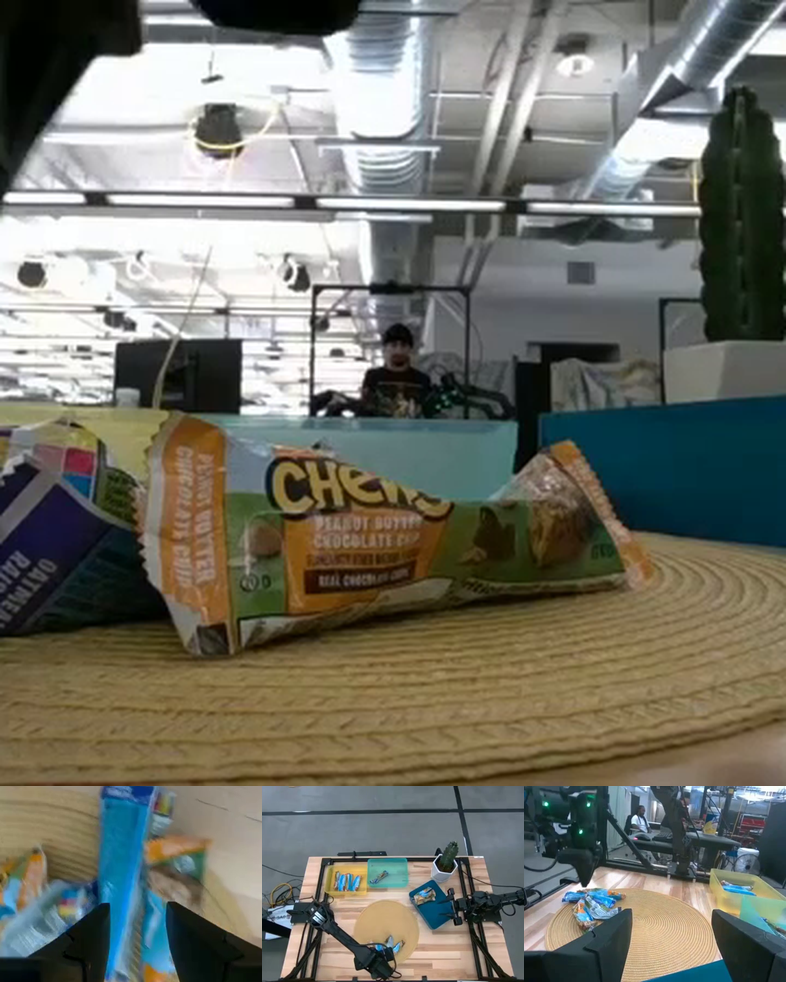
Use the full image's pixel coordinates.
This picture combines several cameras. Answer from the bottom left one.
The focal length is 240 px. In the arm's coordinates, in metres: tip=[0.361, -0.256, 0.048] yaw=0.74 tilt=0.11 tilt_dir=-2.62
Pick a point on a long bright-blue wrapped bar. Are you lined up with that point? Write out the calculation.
Long bright-blue wrapped bar: at (122, 864)
Spot straight below the gripper: (141, 892)
Error right in the picture ≈ -0.010 m
Error up in the picture ≈ 0.017 m
Picture right, in the arm's axes = (cos(yaw), sin(yaw)) = (cos(0.74), sin(0.74)) = (0.738, 0.674)
Picture up, in the arm's axes = (-sin(yaw), cos(yaw)) = (-0.674, 0.738)
Move = error right × picture right + error up × picture up = -0.010 × (0.738, 0.674) + 0.017 × (-0.674, 0.738) = (-0.019, 0.006) m
New position = tip + move = (0.361, -0.256) + (-0.019, 0.006) = (0.342, -0.250) m
Length of the move = √((-0.019)² + 0.006²) = 0.01992 m
Lined up (within 0.02 m)? 0.01992 < 0.02, so yes
